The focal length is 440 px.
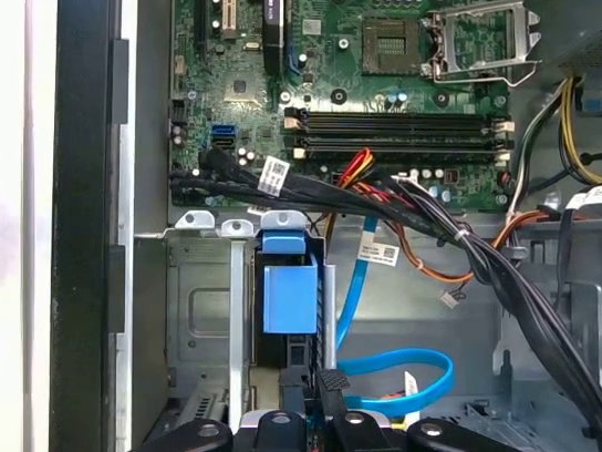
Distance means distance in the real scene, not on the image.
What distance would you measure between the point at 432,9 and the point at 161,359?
0.313 metres

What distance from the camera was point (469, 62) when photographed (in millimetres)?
320

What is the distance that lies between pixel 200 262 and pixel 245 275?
0.507 feet

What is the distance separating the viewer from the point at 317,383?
150 mm

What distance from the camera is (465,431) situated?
0.358 ft

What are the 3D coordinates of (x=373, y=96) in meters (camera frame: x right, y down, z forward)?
(0.052, -0.093, 0.318)

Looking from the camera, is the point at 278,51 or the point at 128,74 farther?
the point at 278,51

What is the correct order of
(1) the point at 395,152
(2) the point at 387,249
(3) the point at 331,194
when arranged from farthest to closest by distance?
1. (1) the point at 395,152
2. (2) the point at 387,249
3. (3) the point at 331,194

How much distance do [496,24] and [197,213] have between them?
274 mm

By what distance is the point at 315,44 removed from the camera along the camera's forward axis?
31.6 cm

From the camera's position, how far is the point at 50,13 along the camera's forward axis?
322 millimetres

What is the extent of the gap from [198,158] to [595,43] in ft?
0.811

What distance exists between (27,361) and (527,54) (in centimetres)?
41.8

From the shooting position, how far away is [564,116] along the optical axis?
30.5cm

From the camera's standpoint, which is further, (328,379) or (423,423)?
(328,379)

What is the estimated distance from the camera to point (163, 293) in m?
0.303

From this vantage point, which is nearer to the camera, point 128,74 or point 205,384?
point 128,74

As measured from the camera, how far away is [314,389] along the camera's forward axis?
15.4 centimetres

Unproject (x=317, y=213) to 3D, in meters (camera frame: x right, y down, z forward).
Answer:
(0.009, -0.008, 0.268)

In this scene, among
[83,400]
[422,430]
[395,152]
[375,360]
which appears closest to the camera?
[422,430]

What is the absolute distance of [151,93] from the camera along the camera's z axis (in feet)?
0.811

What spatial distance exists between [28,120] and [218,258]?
17.9cm

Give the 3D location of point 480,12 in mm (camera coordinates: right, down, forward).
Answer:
(127, -151, 313)
